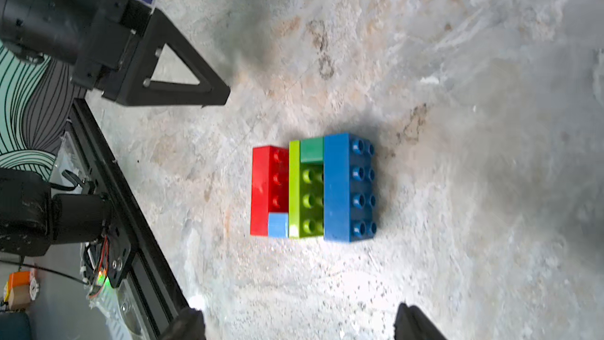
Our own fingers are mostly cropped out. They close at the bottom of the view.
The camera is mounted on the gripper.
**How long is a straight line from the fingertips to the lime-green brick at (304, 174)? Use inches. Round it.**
5 inches

